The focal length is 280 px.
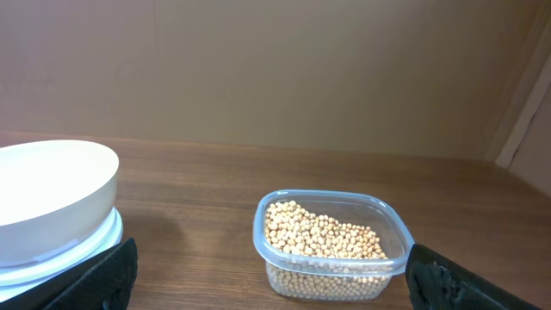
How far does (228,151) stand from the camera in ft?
1.971

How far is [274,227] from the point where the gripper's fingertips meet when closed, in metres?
0.194

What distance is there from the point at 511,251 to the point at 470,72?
0.370 m

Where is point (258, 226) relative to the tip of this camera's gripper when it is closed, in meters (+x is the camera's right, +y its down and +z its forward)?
(-0.014, 0.038, 0.184)

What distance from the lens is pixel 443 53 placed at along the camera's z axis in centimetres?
55.9

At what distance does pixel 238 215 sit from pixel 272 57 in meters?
0.324

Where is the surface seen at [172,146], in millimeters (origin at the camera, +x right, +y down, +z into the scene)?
(-215, -16, 598)

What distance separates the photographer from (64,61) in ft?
1.810

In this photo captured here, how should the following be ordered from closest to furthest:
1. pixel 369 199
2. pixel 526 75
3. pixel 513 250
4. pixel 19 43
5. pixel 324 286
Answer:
pixel 324 286 < pixel 369 199 < pixel 513 250 < pixel 19 43 < pixel 526 75

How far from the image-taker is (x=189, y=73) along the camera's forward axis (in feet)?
1.858

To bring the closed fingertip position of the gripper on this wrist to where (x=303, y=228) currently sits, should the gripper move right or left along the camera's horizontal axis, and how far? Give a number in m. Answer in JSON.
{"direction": "right", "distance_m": 0.033}

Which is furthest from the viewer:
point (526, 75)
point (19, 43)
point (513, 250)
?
point (526, 75)

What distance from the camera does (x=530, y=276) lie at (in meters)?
0.342

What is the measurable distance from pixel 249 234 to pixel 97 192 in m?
0.188

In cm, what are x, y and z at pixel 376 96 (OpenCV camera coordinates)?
(22.2, -12.5, 59.4)

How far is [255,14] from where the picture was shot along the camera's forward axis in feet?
1.710

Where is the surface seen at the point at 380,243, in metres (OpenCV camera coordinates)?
(0.125, 0.104, 0.324)

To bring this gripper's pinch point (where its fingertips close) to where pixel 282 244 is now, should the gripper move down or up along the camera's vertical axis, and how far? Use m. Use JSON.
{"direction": "down", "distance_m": 0.052}

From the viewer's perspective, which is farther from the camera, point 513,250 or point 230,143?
point 230,143

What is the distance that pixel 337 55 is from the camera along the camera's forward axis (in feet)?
1.826

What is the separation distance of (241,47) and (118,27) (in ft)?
0.773

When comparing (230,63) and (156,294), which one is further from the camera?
(230,63)

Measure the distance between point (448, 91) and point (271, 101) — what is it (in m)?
0.378

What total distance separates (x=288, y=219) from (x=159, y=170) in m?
0.306

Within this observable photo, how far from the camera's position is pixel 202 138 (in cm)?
62.8

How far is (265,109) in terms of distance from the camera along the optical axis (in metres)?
0.602
